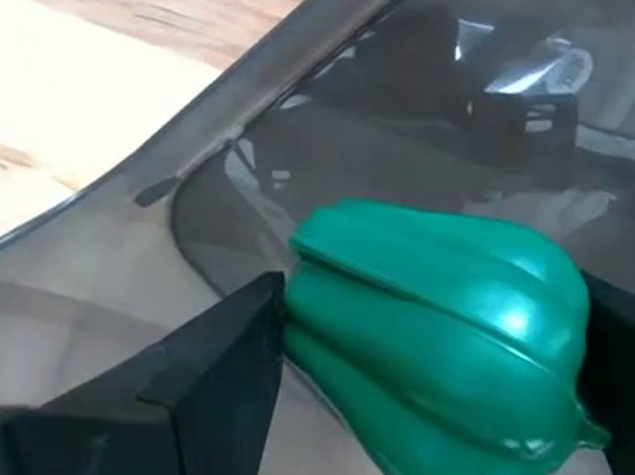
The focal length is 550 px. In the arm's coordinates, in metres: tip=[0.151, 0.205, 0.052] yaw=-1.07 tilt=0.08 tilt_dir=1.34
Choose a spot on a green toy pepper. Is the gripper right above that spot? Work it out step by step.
Green toy pepper: at (438, 298)
Going straight down, the gripper lands at: (431, 294)
Offset right in the image ~ -0.001 m
Offset up in the image ~ 0.011 m
Image right, in the arm's axes = (cos(yaw), sin(yaw)) = (cos(-1.07), sin(-1.07)) = (0.480, -0.877)
Image up, in the arm's axes = (-sin(yaw), cos(yaw)) = (0.877, 0.480)
Move = offset right * image right + offset up * image up = -0.001 * (0.480, -0.877) + 0.011 * (0.877, 0.480) = (0.009, 0.006) m
New position = tip + move = (0.151, 0.205) + (0.009, 0.006) = (0.160, 0.211) m
Length of the move = sqrt(0.009**2 + 0.006**2) = 0.011 m
Lined up (within 0.02 m)? 0.011 < 0.02, so yes
